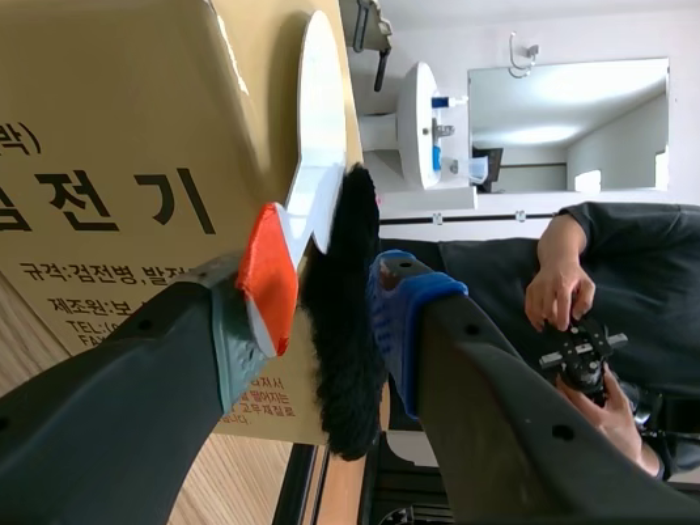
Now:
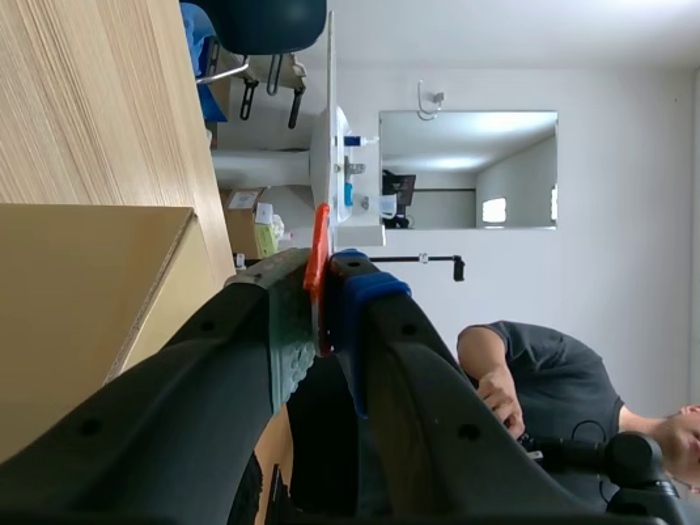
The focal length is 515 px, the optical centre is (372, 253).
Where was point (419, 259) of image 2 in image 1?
[515, 218]
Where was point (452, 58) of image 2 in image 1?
[547, 6]
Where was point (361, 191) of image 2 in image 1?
[450, 155]
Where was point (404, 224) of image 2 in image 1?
[495, 192]
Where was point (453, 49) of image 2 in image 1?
out of view
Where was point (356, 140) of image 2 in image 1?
[444, 101]
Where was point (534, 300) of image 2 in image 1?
hidden
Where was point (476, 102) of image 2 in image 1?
[574, 54]
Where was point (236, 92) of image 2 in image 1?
hidden
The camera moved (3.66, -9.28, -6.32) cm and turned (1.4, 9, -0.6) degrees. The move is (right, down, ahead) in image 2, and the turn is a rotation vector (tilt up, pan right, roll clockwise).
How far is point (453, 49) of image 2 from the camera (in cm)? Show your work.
Match in image 1: out of view, so can't triangulate
Estimated depth ≈ 217.7 cm
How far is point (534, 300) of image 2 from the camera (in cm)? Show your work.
Match in image 1: hidden, so can't triangulate
Estimated depth ≈ 244.5 cm
